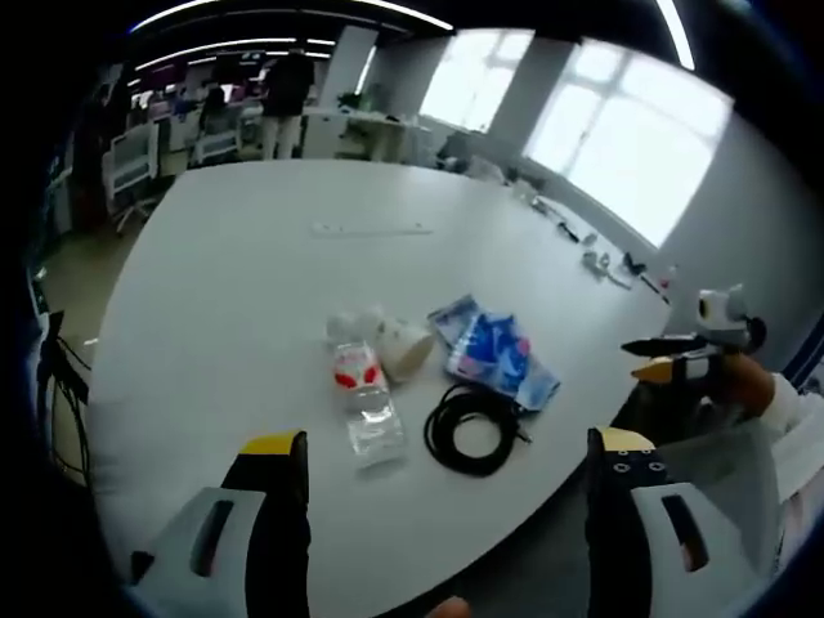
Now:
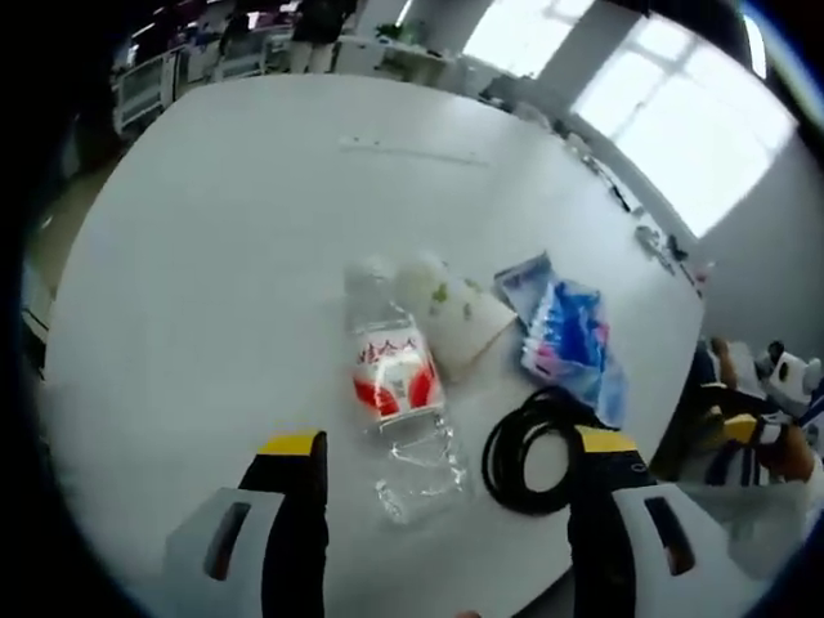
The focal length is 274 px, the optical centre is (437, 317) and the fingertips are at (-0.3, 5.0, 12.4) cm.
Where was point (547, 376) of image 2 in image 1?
[466, 376]
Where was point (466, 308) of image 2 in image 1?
[397, 334]
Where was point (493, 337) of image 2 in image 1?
[413, 348]
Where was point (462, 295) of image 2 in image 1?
[393, 327]
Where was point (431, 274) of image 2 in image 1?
[376, 317]
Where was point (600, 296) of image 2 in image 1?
[514, 318]
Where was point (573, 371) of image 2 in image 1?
[485, 370]
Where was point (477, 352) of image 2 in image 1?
[404, 357]
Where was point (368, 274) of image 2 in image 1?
[340, 322]
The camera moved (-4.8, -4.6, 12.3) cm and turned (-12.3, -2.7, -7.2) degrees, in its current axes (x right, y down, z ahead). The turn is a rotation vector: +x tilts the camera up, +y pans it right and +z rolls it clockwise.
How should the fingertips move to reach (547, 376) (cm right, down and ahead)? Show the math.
Match in image 1: (466, 376)
Lens distortion: too large to triangulate
Estimated depth ≈ 22.4 cm
Right of the camera ≈ 9.7 cm
Down from the camera ≈ 5.2 cm
Offset = (right, down, depth) - fingertips = (9.7, 5.2, 22.4) - (-0.3, 5.0, 12.4) = (10.0, 0.2, 10.0) cm
Between the fingers? no
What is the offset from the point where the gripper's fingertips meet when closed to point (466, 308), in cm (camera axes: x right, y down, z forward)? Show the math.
Match in image 1: (397, 334)
Lens distortion: small
Without the rotation = (397, 334) rotated by (12.3, 2.7, 7.2) degrees = (412, 271)
Shift in x = 412 - 466 = -54 px
Pixels from centre = 412 - 437 = -25 px
Depth = (focal length · move right - pixels from centre · move ahead) / shift = (274 · (-4.8) - (-25) · 12.3) / (-54) = (-1315.2 - (-307.5)) / (-54) = -1007.7 / (-54) = 18.7 cm
Right of the camera = (x - centre x) · depth / focal length = (466 - 437) · 18.7 / 274 = 2.0 cm
Down from the camera = (y - centre y) · depth / focal length = (308 - 317) · 18.7 / 274 = -0.6 cm
Offset = (right, down, depth) - fingertips = (2.0, -0.6, 18.7) - (-0.3, 5.0, 12.4) = (2.3, -5.6, 6.3) cm
Between the fingers? no
